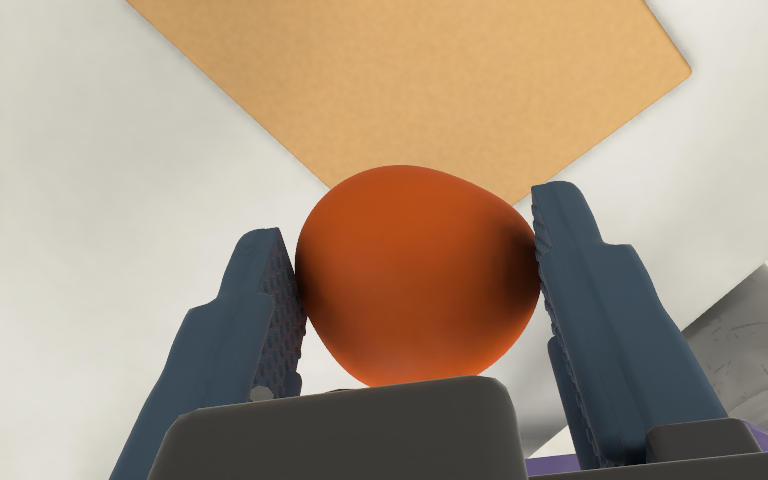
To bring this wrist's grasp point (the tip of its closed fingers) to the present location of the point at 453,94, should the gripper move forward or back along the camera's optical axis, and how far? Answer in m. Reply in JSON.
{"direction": "forward", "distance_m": 0.236}

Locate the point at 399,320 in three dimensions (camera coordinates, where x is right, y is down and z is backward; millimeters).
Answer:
(3, 17, -138)

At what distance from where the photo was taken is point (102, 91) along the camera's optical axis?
0.408m

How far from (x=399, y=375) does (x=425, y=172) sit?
50 millimetres

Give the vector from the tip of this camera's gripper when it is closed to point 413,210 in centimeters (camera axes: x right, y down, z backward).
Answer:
(0.0, -1.0, 1.3)

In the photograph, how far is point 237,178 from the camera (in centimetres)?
43.8

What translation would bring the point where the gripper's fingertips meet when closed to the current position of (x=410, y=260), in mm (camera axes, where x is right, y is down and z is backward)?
(-1, 1, 19)

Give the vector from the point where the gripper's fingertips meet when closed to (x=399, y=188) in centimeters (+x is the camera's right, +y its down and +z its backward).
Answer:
(-0.3, -1.6, 0.8)

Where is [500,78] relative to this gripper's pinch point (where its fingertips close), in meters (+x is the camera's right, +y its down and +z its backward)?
(0.064, -0.101, -0.230)

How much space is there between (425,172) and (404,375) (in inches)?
1.95

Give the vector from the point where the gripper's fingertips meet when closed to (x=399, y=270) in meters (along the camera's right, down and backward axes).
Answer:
(-0.004, 0.003, 0.019)

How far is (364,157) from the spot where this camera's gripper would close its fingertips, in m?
0.267

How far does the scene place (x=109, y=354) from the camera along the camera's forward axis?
1.733 ft

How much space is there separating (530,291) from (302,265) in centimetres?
5.4

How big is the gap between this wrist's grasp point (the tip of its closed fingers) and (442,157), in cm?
26.7

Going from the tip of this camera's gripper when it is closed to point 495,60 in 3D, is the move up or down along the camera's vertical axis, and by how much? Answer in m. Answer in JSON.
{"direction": "up", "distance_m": 0.111}

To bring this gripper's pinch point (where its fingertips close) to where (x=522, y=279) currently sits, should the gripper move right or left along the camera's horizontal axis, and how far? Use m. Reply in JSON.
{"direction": "right", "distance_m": 0.025}

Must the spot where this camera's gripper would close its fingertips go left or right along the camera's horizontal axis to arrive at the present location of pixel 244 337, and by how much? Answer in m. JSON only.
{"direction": "left", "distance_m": 0.033}

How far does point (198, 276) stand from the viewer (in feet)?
1.586

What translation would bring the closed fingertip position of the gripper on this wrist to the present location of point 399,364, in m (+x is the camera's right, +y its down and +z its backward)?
(-0.003, 0.024, 0.017)
